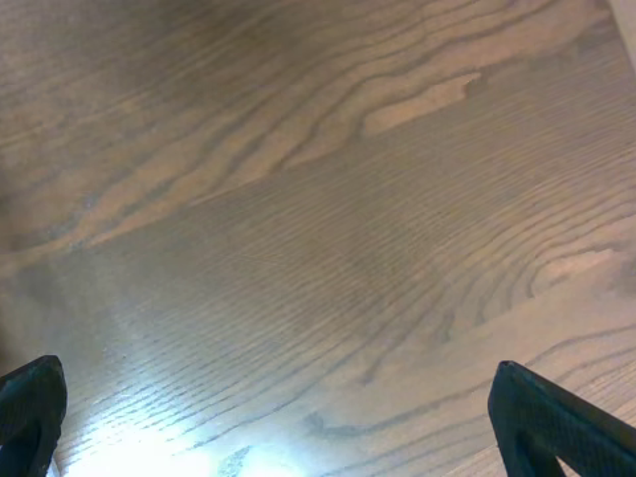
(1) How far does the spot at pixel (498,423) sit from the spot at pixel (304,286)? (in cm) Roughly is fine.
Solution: 24
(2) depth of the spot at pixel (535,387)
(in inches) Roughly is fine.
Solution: 3
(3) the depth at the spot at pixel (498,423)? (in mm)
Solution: 97
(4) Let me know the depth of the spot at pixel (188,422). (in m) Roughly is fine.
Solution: 0.30
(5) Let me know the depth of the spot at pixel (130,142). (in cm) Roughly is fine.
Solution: 30
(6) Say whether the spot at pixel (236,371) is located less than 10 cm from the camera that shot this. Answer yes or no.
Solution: no
